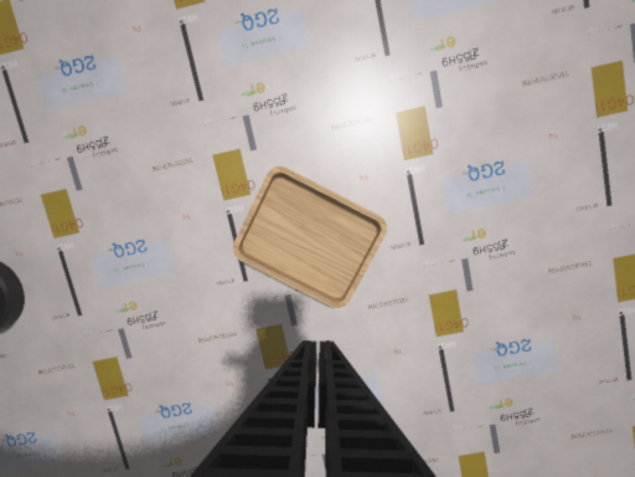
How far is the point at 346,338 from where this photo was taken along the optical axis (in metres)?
0.373

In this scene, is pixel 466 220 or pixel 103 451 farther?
pixel 103 451

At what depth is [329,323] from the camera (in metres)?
0.372

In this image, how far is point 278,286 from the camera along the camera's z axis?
0.369 m

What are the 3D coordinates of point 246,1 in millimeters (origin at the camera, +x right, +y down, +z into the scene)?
(-73, -243, 333)

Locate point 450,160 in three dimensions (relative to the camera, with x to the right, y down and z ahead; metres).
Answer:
(0.142, -0.083, 0.346)

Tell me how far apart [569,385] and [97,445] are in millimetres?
569

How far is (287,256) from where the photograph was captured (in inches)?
14.21

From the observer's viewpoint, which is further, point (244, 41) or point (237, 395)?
point (237, 395)

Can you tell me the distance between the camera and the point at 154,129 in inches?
13.85

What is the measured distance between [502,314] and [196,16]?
46.1 cm

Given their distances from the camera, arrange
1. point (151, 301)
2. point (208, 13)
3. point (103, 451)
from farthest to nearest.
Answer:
point (103, 451), point (151, 301), point (208, 13)

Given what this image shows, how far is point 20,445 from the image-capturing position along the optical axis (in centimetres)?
40.3

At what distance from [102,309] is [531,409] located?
1.684 feet

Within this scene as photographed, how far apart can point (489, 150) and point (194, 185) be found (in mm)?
321

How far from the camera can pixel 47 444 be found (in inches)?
15.82

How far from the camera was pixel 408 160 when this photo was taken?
347 millimetres

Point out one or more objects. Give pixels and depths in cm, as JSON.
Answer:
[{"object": "tray", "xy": [309, 237], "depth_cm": 35.8}]
